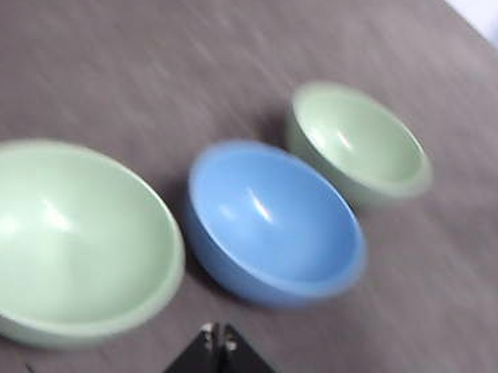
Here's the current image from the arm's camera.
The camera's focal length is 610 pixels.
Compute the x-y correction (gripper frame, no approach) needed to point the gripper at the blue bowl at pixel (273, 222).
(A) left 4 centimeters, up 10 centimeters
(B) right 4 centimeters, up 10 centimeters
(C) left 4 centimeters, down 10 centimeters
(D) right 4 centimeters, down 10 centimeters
(D) right 4 centimeters, down 10 centimeters
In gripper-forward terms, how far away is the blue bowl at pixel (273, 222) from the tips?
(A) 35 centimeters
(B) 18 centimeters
(A) 35 centimeters
